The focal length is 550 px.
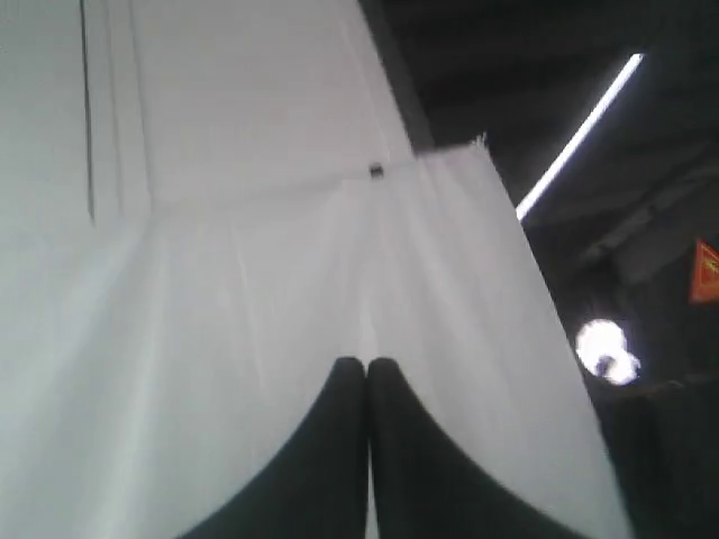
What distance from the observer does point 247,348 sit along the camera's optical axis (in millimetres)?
396

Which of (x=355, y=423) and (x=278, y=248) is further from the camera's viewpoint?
(x=278, y=248)

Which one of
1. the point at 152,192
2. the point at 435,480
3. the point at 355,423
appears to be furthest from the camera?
the point at 152,192

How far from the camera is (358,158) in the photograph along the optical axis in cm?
49.3

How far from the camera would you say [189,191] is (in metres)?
0.468

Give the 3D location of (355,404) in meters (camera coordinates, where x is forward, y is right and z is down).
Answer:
(0.099, 0.000, 0.028)

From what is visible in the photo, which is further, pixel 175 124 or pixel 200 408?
pixel 175 124

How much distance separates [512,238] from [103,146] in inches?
14.04

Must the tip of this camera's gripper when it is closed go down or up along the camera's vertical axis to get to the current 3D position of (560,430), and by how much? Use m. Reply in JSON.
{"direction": "down", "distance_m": 0.088}

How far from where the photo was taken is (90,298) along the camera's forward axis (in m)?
0.419

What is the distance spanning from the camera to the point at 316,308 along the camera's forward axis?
16.08 inches

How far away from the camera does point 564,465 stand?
353 mm

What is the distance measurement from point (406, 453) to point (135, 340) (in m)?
0.368

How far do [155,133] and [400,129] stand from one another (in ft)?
0.725

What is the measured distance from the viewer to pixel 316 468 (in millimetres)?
75

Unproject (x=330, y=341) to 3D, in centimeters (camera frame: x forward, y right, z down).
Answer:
(39.5, -1.9, 6.8)

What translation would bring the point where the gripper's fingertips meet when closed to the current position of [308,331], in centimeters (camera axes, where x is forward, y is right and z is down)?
(28.0, -3.5, 3.0)

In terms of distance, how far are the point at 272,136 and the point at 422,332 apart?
231 mm

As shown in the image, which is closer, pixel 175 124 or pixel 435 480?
pixel 435 480

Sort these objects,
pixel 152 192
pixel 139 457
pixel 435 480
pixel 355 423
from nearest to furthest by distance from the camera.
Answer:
pixel 435 480
pixel 355 423
pixel 139 457
pixel 152 192

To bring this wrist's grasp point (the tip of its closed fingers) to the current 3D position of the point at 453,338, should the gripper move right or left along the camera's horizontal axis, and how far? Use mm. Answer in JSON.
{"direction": "right", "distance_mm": 67}

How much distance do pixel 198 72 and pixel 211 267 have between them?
0.214 meters

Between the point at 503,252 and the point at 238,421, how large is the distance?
0.230 meters

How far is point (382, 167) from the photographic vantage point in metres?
0.483

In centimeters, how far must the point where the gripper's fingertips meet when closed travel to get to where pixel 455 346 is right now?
27.7

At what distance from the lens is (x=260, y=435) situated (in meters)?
0.367

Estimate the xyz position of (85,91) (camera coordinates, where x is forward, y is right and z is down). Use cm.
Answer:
(51.5, -25.1, -14.3)
